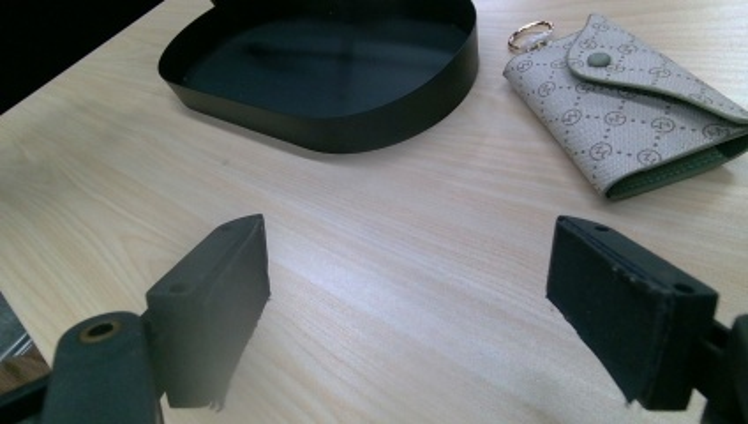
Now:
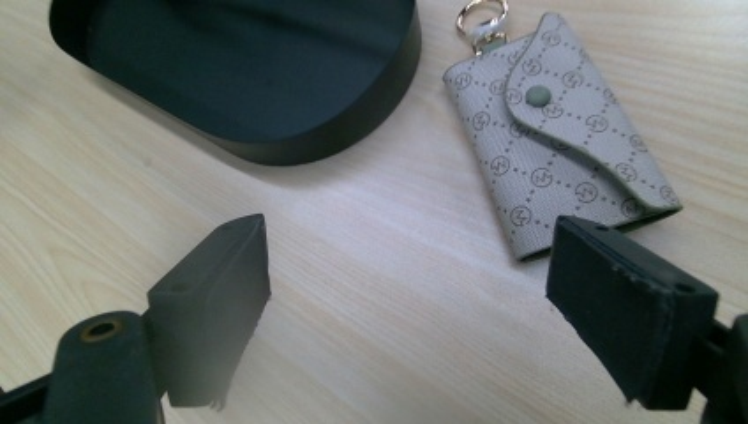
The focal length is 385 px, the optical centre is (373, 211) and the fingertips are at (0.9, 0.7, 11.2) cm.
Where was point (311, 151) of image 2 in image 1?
[380, 134]
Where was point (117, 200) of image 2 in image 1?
[193, 193]
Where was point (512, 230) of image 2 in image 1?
[593, 166]
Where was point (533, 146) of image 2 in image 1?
[602, 97]
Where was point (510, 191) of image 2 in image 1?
[585, 135]
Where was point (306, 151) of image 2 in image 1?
[375, 134]
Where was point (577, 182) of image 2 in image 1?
[652, 119]
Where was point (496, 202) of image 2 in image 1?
[571, 150]
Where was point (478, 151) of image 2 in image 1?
[547, 113]
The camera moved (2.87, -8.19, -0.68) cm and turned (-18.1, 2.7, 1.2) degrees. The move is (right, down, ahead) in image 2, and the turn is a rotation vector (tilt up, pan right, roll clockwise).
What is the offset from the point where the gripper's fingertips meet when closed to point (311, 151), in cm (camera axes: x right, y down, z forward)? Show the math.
Same point in image 1: (380, 134)
Lens distortion: small
With the camera's turn undone = (380, 134) rotated by (18.1, -2.7, -1.2) degrees = (358, -6)
Disparity in y = -6 − 151 = -157 px
Pixels from centre = -6 − 211 = -217 px
Depth = (focal length × move down − pixels from centre × move ahead) ÷ disparity = (385 × (-8.19) − (-217) × (-0.68)) ÷ (-157) = (-3153.15 − 147.56) ÷ (-157) = -3300.71 ÷ (-157) = 21.0 cm
Right of the camera = (x − centre x) × depth ÷ focal length = (311 − 373) × 21.0 ÷ 385 = -3.4 cm
Down from the camera = (y − centre y) × depth ÷ focal length = (151 − 211) × 21.0 ÷ 385 = -3.3 cm
Offset = (right, down, depth) − fingertips = (-3.4, -3.3, 21.0) − (0.9, 0.7, 11.2) = (-4.3, -4.0, 9.8) cm
Between the fingers? no
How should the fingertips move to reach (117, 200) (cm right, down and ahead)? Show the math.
Same point in image 1: (193, 193)
Lens distortion: small
With the camera's turn undone = (193, 193) rotated by (18.1, -2.7, -1.2) degrees = (155, 67)
Disparity in y = 67 − 200 = -133 px
Pixels from centre = 67 − 211 = -144 px
Depth = (focal length × move down − pixels from centre × move ahead) ÷ disparity = (385 × (-8.19) − (-144) × (-0.68)) ÷ (-133) = (-3153.15 − 97.92) ÷ (-133) = -3251.07 ÷ (-133) = 24.4 cm
Right of the camera ≈ -16.4 cm
Down from the camera ≈ -0.7 cm
Offset = (right, down, depth) − fingertips = (-16.4, -0.7, 24.4) − (0.9, 0.7, 11.2) = (-17.3, -1.4, 13.2) cm
Between the fingers? no
